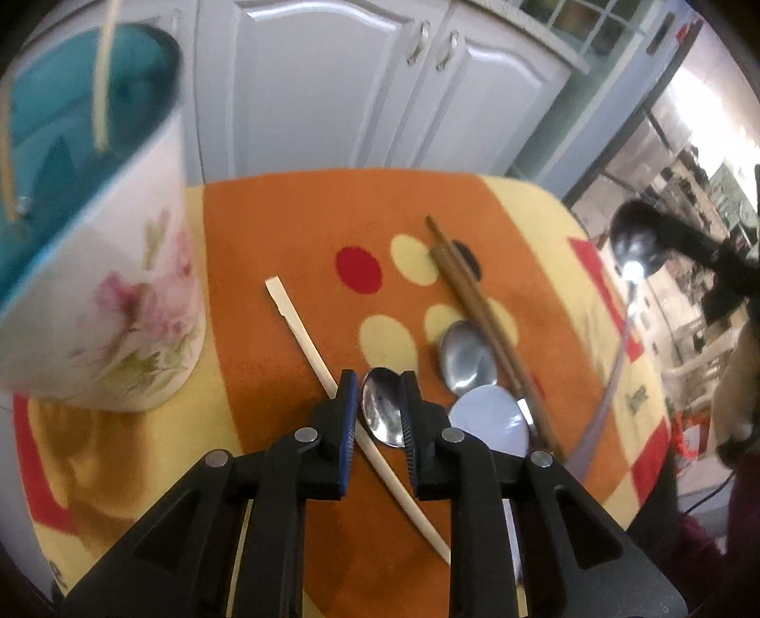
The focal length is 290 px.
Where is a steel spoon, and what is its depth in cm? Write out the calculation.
Location: (383, 411)
Edge pixels: (379, 367), (382, 443)
Apparent size = √((382 - 379)² + (443 - 367)²) = 76 px
Real size ≈ 3.8 cm
Depth = focal length · real size / apparent size = 290 · 3.8 / 76 = 14.5 cm
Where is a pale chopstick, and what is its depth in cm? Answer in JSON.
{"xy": [304, 333], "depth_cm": 14.8}
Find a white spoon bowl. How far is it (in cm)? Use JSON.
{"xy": [489, 421], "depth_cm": 14.4}
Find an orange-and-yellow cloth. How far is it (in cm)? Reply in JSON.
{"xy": [285, 228], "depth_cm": 17.9}
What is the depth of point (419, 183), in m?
0.239
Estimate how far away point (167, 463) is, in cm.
9.9
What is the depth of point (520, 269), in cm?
22.2
